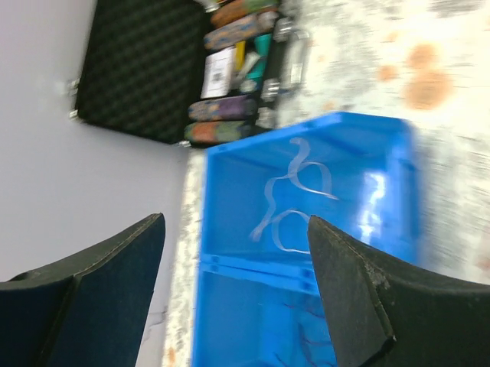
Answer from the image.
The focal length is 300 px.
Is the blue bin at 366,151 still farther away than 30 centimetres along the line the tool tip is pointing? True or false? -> false
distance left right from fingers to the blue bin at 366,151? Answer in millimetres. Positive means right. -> 142
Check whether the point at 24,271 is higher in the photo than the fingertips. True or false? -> false
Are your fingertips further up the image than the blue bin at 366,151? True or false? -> false
